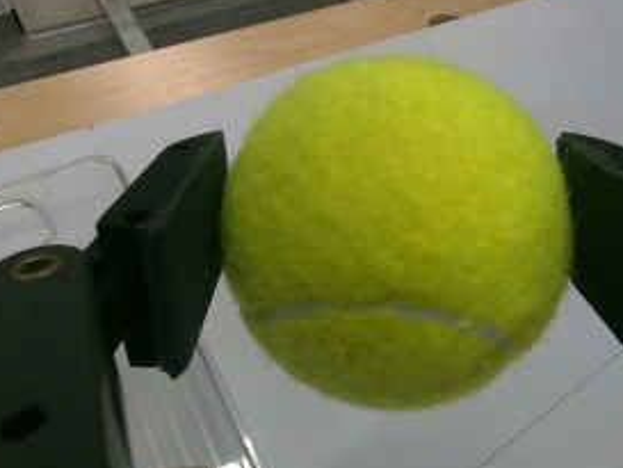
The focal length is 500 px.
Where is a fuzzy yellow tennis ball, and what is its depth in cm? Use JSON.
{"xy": [398, 229], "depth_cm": 7.0}
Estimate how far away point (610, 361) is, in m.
0.258
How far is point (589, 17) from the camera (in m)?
0.501
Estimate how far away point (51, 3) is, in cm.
167.7
